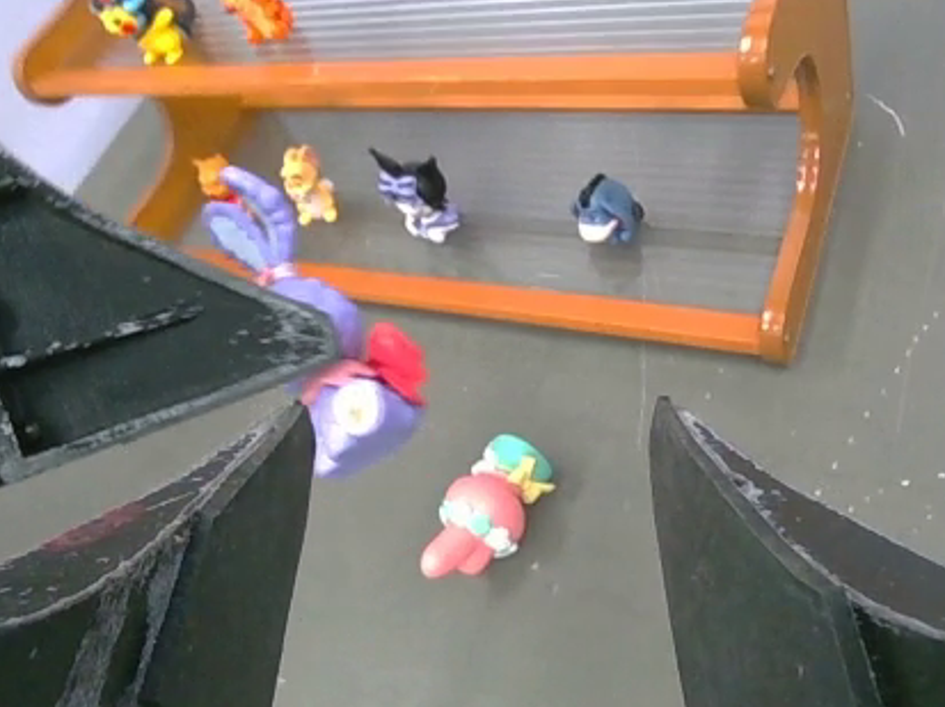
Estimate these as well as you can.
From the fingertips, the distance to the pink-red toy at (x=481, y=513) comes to 28.1 centimetres.
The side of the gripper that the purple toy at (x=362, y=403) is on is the left.
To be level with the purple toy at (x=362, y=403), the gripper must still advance 4.5 centimetres.
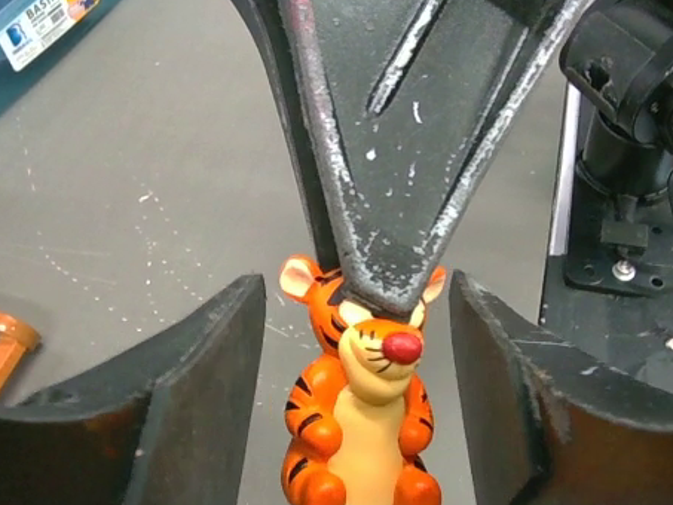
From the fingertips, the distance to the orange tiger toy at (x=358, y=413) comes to 4.9 centimetres.
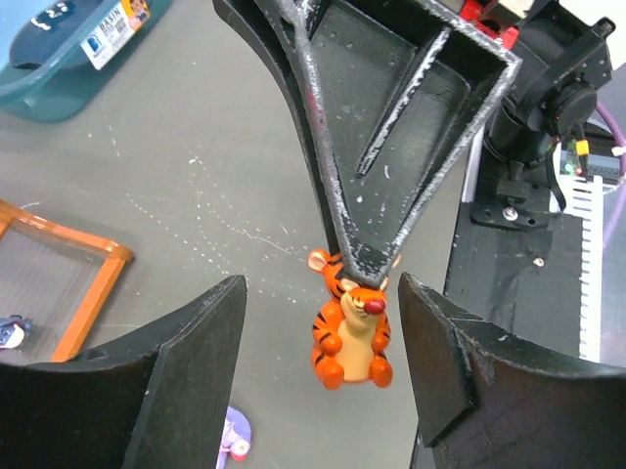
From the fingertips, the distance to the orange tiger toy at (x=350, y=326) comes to 2.4 centimetres.
